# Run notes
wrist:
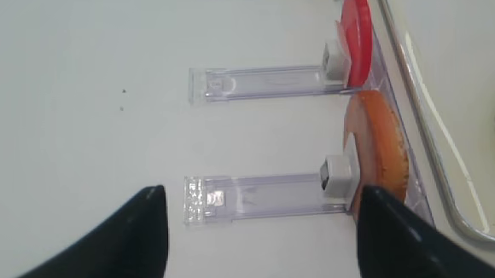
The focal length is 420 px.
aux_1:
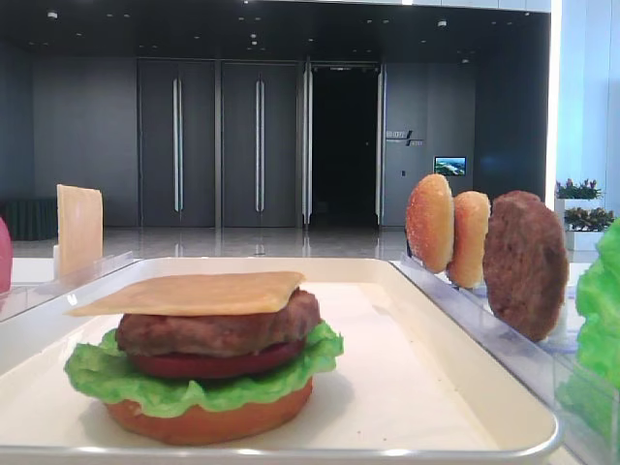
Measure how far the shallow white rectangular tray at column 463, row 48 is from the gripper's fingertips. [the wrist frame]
14.5 inches

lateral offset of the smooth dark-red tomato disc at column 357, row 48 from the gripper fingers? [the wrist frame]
Right: 3.2 inches

